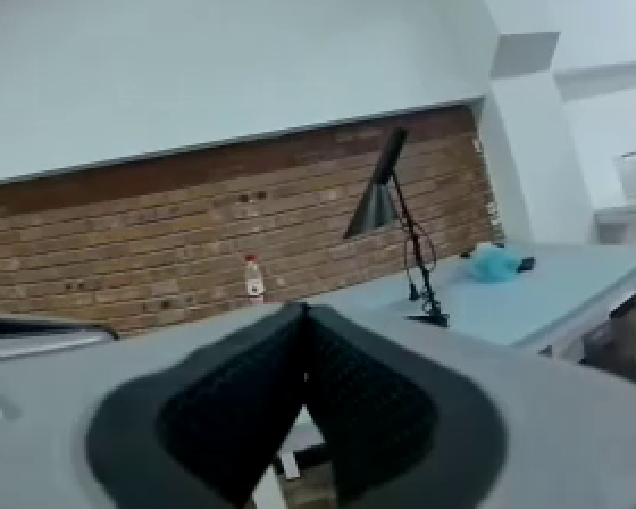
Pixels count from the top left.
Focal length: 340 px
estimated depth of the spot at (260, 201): 4.4ft
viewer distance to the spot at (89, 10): 3.2ft
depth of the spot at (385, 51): 4.1ft
